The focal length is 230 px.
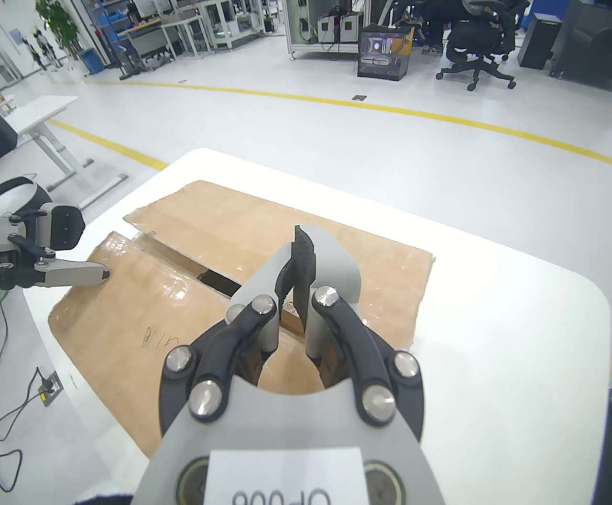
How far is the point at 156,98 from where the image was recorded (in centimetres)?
306.4

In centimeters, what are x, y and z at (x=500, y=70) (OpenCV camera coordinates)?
(213.2, -181.8, 208.4)

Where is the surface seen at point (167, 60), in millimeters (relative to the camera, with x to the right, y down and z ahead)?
(-2539, -3762, 4405)

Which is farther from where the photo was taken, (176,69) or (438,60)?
(176,69)

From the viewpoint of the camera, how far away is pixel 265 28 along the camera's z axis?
4308 millimetres

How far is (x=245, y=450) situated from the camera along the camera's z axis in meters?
0.049

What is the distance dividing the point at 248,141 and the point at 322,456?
2.125 m

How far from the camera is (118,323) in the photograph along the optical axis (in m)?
0.205

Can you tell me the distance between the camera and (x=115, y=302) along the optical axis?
8.59 inches

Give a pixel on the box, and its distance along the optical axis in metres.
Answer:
(144, 306), 0.210 metres

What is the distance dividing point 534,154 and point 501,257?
1677mm

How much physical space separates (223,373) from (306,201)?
46.1 cm

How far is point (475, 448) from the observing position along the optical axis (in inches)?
9.04

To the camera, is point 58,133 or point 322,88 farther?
point 58,133

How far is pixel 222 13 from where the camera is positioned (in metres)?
3.654

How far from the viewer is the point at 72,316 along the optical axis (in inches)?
8.66

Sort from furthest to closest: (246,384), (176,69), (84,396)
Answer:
(176,69) > (84,396) > (246,384)

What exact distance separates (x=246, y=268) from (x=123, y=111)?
4.031m
